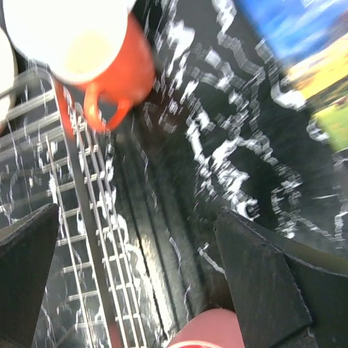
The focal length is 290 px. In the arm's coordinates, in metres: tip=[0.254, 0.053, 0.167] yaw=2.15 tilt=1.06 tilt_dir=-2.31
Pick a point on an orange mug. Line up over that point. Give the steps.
Orange mug: at (99, 50)
Where the gripper would land: (199, 213)
Offset right in the image ~ -0.077 m
Offset up in the image ~ 0.159 m
Image right, in the arm's axes = (cos(yaw), sin(yaw)) = (cos(2.15), sin(2.15)) = (-0.547, 0.837)
Image up, in the arm's axes = (-sin(yaw), cos(yaw)) = (-0.837, -0.547)
Move = offset right * image right + offset up * image up = -0.077 * (-0.547, 0.837) + 0.159 * (-0.837, -0.547) = (-0.091, -0.151) m
New position = tip + move = (0.254, 0.053) + (-0.091, -0.151) = (0.163, -0.098) m
Length of the move = sqrt((-0.091)**2 + (-0.151)**2) = 0.176 m
Already lined up (within 0.02 m)? 0.176 >= 0.02, so no
